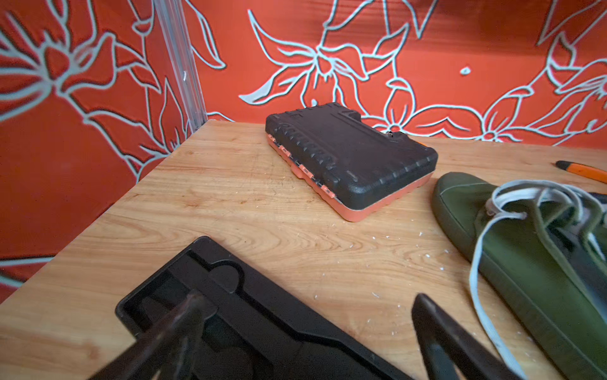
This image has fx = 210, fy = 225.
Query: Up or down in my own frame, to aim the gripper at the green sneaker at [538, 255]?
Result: down
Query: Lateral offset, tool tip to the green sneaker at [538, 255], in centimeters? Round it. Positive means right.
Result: 21
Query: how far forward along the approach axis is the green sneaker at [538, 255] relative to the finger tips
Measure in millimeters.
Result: 80
